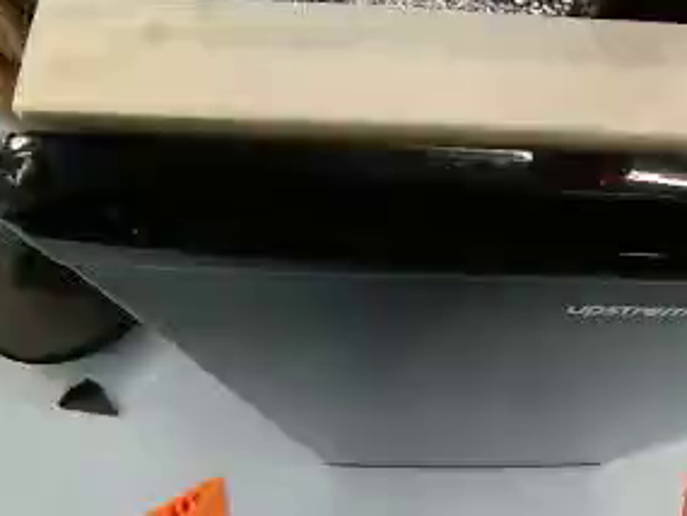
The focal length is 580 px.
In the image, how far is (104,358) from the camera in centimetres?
103.9

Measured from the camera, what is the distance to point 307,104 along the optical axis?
8.51 inches

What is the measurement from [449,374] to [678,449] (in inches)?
29.62

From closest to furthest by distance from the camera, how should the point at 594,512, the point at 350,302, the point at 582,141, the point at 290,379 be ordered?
the point at 582,141, the point at 350,302, the point at 290,379, the point at 594,512

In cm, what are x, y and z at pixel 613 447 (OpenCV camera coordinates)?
(33.8, 23.4, 65.6)

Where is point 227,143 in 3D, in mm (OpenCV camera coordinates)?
(-38, -38, 220)

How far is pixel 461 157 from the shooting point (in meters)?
0.211

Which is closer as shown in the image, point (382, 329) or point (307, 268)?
point (307, 268)

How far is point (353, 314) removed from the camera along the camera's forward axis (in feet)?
0.888

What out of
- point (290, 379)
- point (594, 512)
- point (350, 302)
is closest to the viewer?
point (350, 302)

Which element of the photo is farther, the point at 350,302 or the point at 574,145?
the point at 350,302

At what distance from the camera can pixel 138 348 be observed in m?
1.042

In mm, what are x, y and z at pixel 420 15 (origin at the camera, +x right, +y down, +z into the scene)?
(30, -87, 229)

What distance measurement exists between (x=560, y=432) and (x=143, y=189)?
0.489 meters

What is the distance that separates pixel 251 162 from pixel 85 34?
0.073 metres

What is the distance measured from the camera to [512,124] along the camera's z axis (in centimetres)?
20.6

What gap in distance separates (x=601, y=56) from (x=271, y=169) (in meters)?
0.127

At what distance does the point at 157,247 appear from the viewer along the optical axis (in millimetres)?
225

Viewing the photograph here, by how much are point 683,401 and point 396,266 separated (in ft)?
1.041

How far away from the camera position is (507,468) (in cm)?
88.4

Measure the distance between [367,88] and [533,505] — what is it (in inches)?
32.99

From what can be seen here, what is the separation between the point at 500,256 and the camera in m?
0.216
